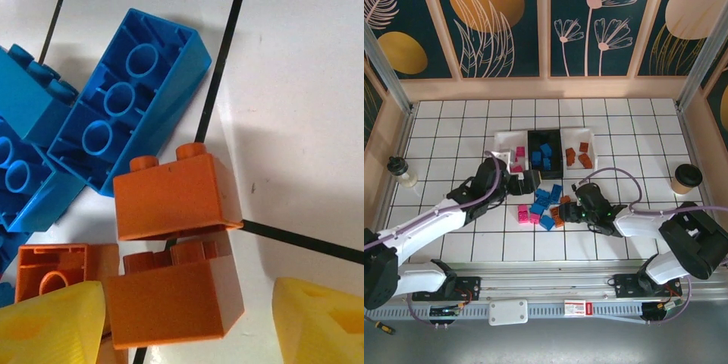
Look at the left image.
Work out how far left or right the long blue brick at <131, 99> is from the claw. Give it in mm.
left by 20
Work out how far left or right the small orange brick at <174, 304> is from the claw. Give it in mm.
left by 4
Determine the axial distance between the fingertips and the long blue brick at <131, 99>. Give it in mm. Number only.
44
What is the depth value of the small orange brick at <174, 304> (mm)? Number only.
78
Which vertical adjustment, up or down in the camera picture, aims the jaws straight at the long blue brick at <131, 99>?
up
